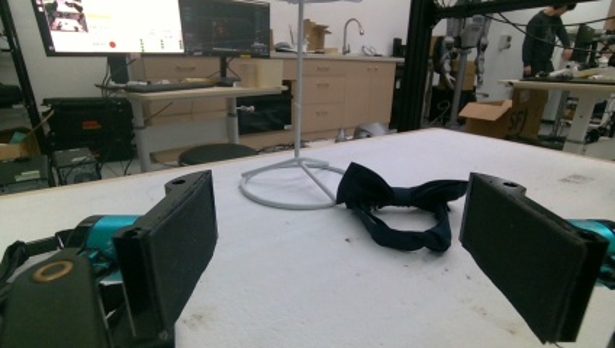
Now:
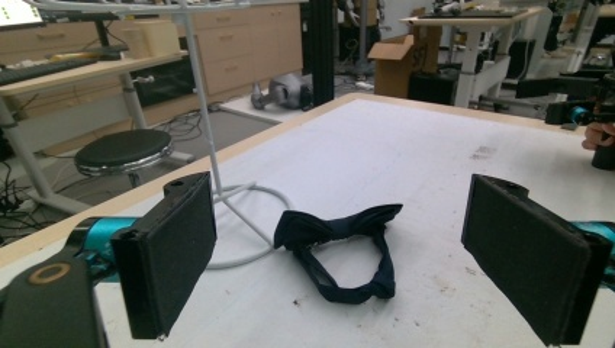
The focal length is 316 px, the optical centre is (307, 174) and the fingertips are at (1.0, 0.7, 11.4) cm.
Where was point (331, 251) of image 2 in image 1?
[390, 215]
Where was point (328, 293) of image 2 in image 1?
[379, 234]
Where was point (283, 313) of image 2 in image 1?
[334, 244]
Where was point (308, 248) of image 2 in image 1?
[368, 209]
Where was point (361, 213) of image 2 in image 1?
[423, 185]
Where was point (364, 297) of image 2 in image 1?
[415, 245]
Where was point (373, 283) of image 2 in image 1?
[426, 232]
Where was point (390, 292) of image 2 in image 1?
[444, 243]
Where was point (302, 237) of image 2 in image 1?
[363, 192]
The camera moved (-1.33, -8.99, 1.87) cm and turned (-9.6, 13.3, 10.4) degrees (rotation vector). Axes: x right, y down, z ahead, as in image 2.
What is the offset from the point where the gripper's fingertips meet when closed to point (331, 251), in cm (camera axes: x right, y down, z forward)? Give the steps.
In image 1: (390, 215)
Lens distortion: small
Corrected for the turn = (390, 215) rotated by (9.6, -13.3, -10.4) degrees = (316, 153)
Disparity in y = 153 − 251 = -98 px
Pixels from centre = 153 − 174 = -21 px
Depth = (focal length × move down − pixels from centre × move ahead) ÷ disparity = (316 × (-8.99) − (-21) × 1.87) ÷ (-98) = (-2840.84 − (-39.27)) ÷ (-98) = -2801.57 ÷ (-98) = 28.6 cm
Right of the camera = (x − centre x) × depth ÷ focal length = (331 − 307) × 28.6 ÷ 316 = 2.2 cm
Down from the camera = (y − centre y) × depth ÷ focal length = (251 − 174) × 28.6 ÷ 316 = 7.0 cm
From the fingertips = (right, down, depth) − fingertips = (2.2, 7.0, 28.6) − (1.0, 0.7, 11.4) = (1.2, 6.3, 17.2) cm
Between the fingers? no
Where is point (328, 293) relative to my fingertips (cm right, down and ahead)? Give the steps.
In image 1: (379, 234)
Lens distortion: small
Corrected for the turn = (379, 234) rotated by (9.6, -13.3, -10.4) degrees = (309, 173)
Disparity in y = 173 − 293 = -120 px
Pixels from centre = 173 − 174 = -1 px
Depth = (focal length × move down − pixels from centre × move ahead) ÷ disparity = (316 × (-8.99) − (-1) × 1.87) ÷ (-120) = (-2840.84 − (-1.87)) ÷ (-120) = -2838.97 ÷ (-120) = 23.7 cm
Right of the camera = (x − centre x) × depth ÷ focal length = (328 − 307) × 23.7 ÷ 316 = 1.6 cm
Down from the camera = (y − centre y) × depth ÷ focal length = (293 − 174) × 23.7 ÷ 316 = 8.9 cm
From the fingertips = (right, down, depth) − fingertips = (1.6, 8.9, 23.7) − (1.0, 0.7, 11.4) = (0.6, 8.2, 12.3) cm
Between the fingers? no
